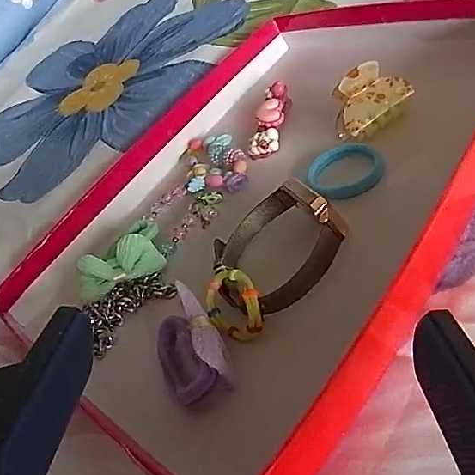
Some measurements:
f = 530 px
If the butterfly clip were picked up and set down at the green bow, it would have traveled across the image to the left.
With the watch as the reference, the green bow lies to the left in the picture.
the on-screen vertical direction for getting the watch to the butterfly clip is up
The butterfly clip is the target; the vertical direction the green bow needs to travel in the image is up.
